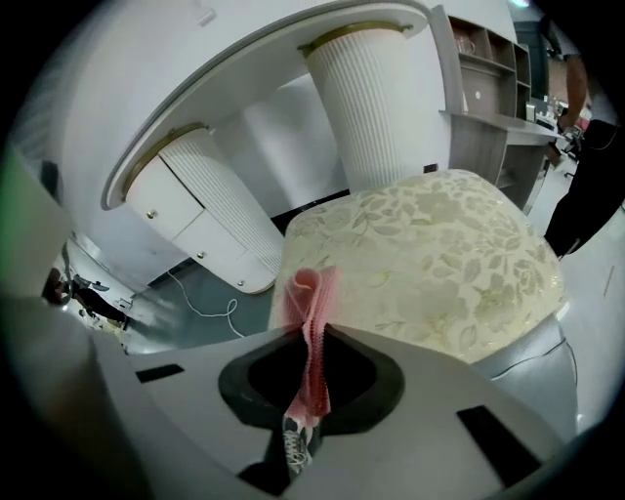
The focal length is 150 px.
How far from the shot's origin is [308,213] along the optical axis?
23.9 cm

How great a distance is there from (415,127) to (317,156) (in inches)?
22.26

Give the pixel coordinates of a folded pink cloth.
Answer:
[311, 313]

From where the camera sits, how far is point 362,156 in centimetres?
36.7

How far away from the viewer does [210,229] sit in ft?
1.472

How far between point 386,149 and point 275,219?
2.831 feet

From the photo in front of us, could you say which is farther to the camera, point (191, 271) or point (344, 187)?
point (191, 271)

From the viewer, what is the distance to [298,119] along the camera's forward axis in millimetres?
588

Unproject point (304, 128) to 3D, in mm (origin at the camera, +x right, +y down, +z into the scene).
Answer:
(-49, -620, 623)

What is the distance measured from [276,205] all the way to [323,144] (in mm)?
483

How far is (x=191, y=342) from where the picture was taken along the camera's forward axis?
0.728 m

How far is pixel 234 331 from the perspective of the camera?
0.674 metres

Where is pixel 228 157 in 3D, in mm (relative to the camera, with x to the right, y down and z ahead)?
(-483, -521, 681)

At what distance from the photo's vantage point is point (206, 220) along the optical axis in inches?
16.80

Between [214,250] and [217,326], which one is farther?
[217,326]

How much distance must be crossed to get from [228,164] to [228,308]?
768mm

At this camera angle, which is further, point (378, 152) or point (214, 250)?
point (214, 250)

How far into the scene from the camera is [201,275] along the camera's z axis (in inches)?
42.08
